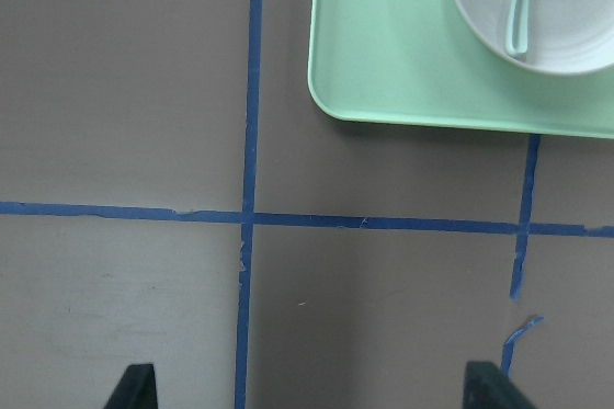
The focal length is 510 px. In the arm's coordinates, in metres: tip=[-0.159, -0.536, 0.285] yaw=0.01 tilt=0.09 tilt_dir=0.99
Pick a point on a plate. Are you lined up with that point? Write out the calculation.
Plate: at (571, 23)
Spot straight below the gripper: (275, 254)
Error right in the picture ≈ 0.245 m
Error up in the picture ≈ 0.189 m
Picture right, in the arm's axes = (cos(yaw), sin(yaw)) = (cos(0.01), sin(0.01)) = (1.000, 0.010)
Picture up, in the arm's axes = (-sin(yaw), cos(yaw)) = (-0.010, 1.000)
Move = error right × picture right + error up × picture up = 0.245 × (1.000, 0.010) + 0.189 × (-0.010, 1.000) = (0.243, 0.191) m
Target = tip + move = (-0.159, -0.536) + (0.243, 0.191) = (0.084, -0.345) m
Distance to move = √(0.243² + 0.191²) = 0.309 m
Lined up (within 0.02 m)? 0.309 ≥ 0.02, so no
